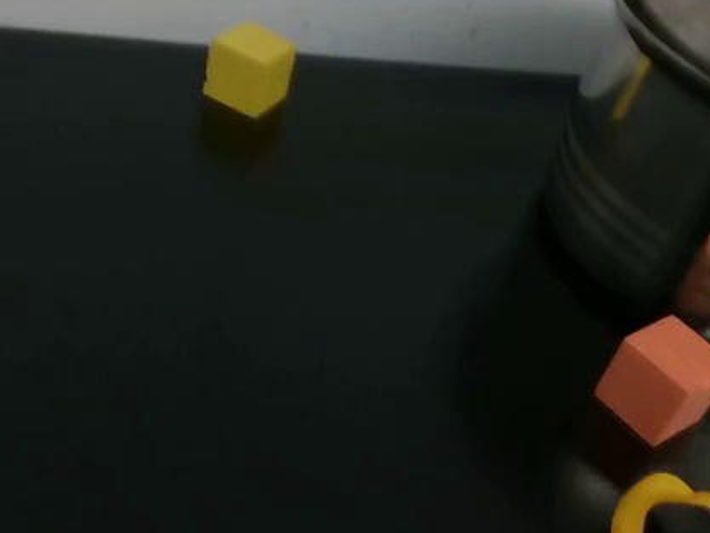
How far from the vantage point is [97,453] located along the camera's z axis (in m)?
0.358

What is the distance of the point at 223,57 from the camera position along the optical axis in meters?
0.559

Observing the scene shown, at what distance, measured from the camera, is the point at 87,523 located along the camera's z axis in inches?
13.22

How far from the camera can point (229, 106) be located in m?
0.567

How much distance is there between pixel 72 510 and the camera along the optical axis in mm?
338
